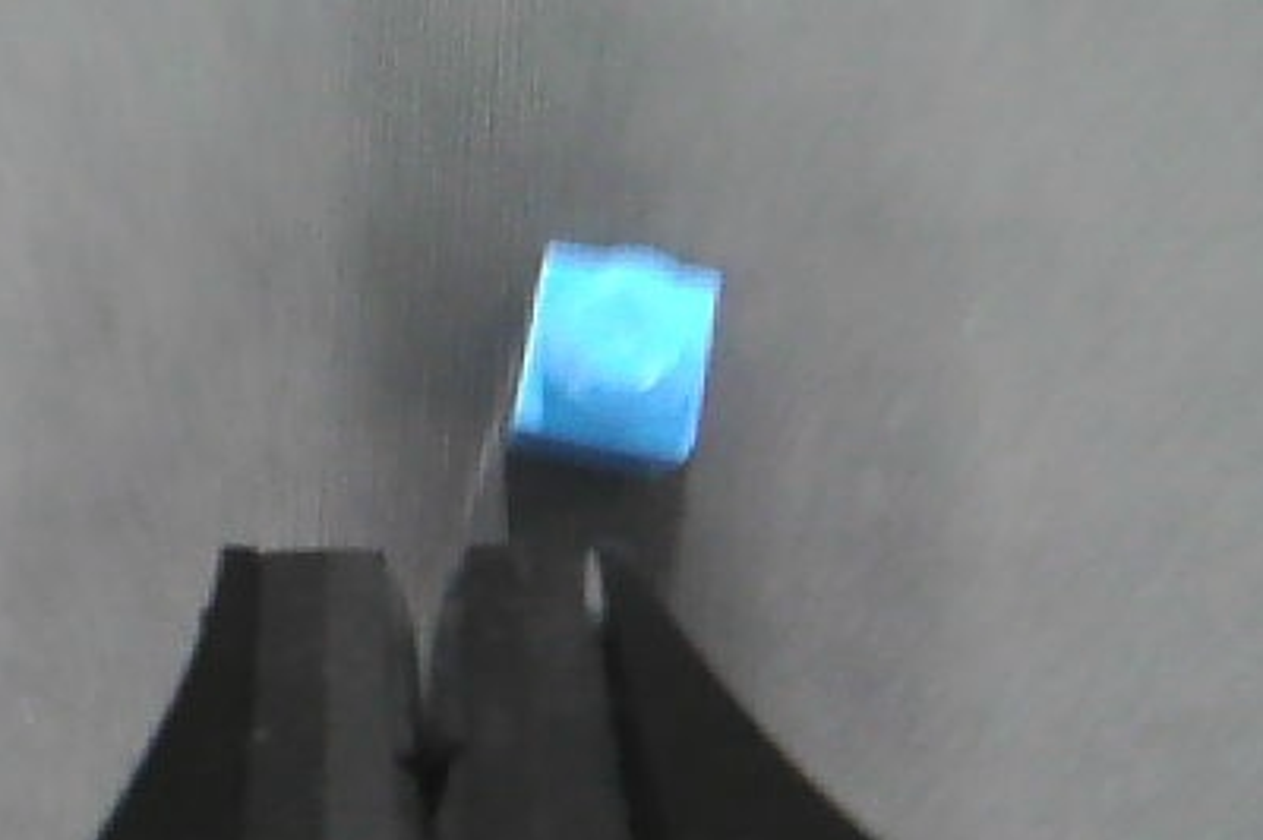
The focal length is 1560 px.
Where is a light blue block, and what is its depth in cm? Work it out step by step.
Position in the image: (617, 358)
Opposite edges: (530, 338), (706, 372)
Size in the image = sqrt((706 - 530)^2 + (372 - 338)^2) = 179 px
Physical size: about 3.3 cm
Depth = focal length * physical size / size in the image = 1560 * 3.3 / 179 = 28.8 cm
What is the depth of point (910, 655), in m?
0.296
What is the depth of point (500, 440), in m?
0.310
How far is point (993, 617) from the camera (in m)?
0.297
